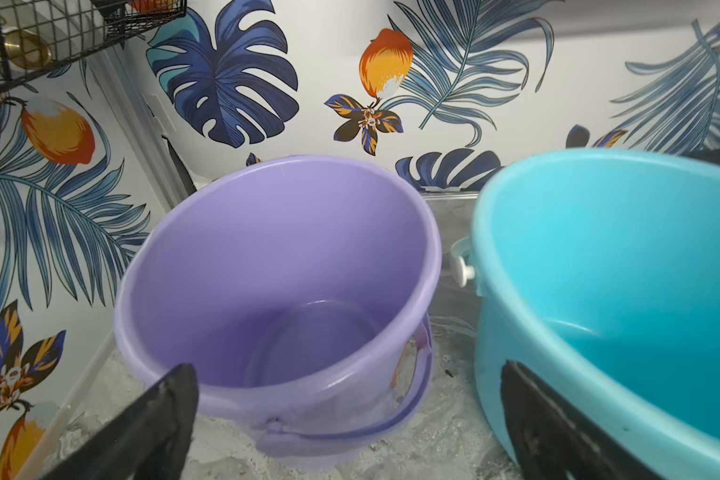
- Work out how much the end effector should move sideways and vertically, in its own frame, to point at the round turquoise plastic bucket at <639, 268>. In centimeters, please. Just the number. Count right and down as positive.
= [24.1, 7.6]
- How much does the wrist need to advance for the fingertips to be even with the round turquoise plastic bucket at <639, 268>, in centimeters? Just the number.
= 15.2
